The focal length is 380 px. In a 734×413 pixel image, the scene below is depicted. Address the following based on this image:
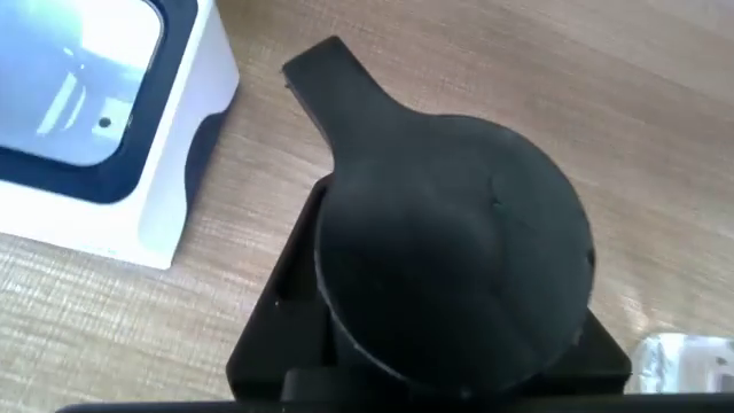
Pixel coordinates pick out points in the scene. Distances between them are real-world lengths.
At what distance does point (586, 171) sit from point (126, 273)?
0.26m

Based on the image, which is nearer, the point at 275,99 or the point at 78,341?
the point at 78,341

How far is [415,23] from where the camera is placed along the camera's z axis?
0.23 m

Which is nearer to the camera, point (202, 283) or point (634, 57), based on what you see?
point (202, 283)

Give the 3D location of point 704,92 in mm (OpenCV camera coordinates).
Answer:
(247, -82, 267)

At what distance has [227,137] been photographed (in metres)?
0.20

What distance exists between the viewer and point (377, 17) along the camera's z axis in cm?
22.9

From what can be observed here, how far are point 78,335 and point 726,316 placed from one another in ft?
1.16

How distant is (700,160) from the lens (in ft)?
0.83

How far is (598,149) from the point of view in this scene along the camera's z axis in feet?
0.79

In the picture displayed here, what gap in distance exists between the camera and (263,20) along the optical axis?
8.53 inches

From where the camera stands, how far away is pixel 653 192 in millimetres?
240

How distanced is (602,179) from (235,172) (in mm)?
223

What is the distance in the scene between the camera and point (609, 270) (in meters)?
0.22

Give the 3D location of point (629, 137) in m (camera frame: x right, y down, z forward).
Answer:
(0.177, -0.046, 0.246)

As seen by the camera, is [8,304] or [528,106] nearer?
[8,304]

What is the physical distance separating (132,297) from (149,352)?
0.03 m

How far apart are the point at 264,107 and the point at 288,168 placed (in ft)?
0.12

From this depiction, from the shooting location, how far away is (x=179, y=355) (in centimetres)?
16.1

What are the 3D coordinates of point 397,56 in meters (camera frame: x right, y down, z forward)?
(0.020, -0.090, 0.225)
